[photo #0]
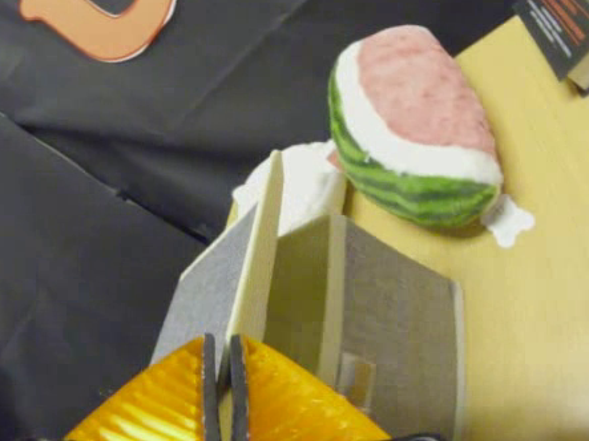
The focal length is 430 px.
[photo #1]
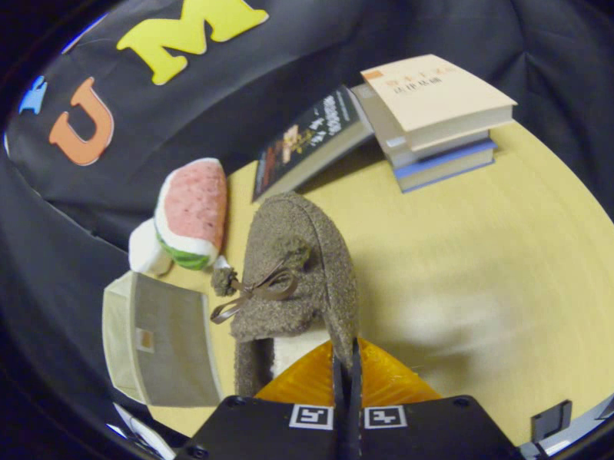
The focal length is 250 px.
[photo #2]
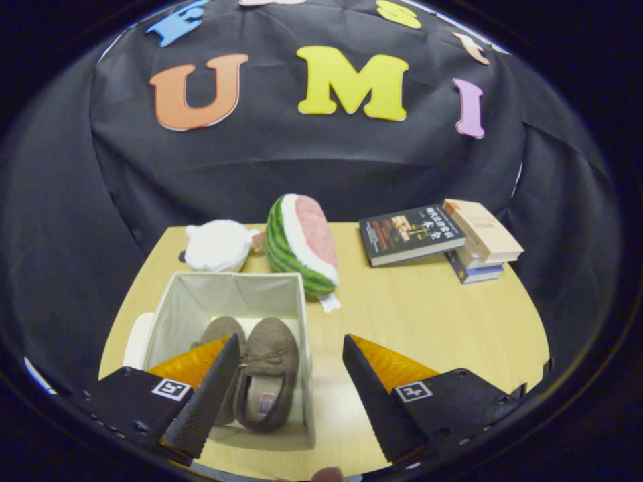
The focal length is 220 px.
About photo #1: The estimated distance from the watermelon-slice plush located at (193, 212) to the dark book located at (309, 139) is 27.0 centimeters.
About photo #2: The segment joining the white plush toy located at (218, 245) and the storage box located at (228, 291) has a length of 15.4 centimeters.
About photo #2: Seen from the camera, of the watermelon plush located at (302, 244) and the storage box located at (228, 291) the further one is the watermelon plush.
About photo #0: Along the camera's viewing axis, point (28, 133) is 87.9 centimeters out.
